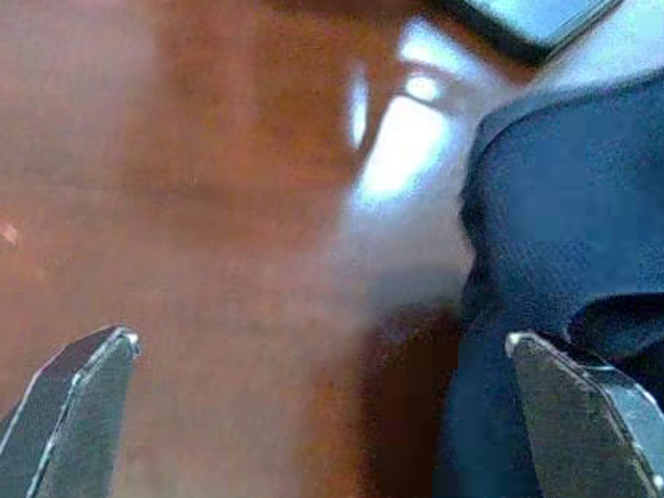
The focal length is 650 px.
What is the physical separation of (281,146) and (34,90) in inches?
3.73

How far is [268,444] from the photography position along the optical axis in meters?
0.176

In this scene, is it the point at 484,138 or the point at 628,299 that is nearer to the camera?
the point at 628,299

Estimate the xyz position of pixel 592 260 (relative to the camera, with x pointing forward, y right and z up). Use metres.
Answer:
(0.119, 0.046, -0.002)

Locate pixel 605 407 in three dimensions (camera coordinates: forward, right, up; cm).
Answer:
(8.3, 3.4, -2.0)

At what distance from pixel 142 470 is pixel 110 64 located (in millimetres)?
165

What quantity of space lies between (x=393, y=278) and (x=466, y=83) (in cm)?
13.2

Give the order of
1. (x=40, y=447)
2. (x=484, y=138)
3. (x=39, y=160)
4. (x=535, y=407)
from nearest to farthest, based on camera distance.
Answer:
1. (x=40, y=447)
2. (x=535, y=407)
3. (x=484, y=138)
4. (x=39, y=160)

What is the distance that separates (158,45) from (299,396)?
0.166 metres

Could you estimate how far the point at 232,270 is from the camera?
0.208 meters

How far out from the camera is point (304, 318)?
20.4 centimetres

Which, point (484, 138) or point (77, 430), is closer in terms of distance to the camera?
point (77, 430)

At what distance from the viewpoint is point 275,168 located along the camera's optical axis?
0.242 meters

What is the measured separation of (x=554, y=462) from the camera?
9.6 cm

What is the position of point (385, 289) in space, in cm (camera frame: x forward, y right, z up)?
(21.9, 1.8, -1.4)

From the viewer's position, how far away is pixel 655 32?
388 millimetres

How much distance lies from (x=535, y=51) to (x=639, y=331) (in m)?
0.248

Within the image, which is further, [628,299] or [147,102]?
[147,102]

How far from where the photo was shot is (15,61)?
0.796 ft

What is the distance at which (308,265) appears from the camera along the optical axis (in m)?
0.217

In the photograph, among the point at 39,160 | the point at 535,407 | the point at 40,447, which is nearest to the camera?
the point at 40,447

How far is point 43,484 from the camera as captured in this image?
0.225 ft

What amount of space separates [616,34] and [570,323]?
1.038 ft
